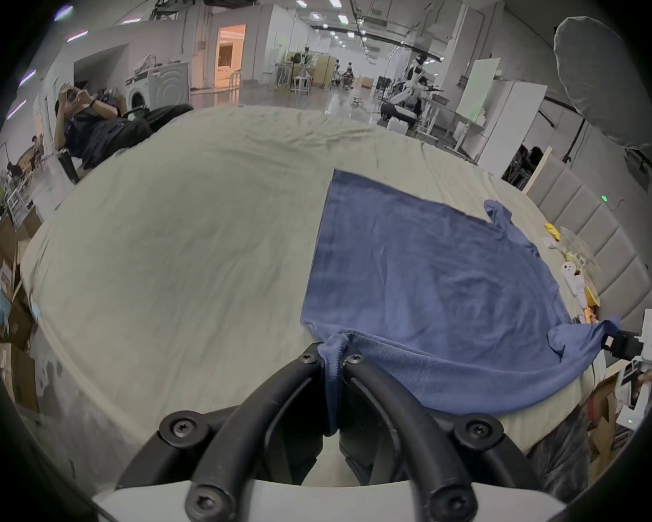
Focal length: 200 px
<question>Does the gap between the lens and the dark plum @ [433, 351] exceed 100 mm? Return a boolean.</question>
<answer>I can't see the dark plum here.</answer>
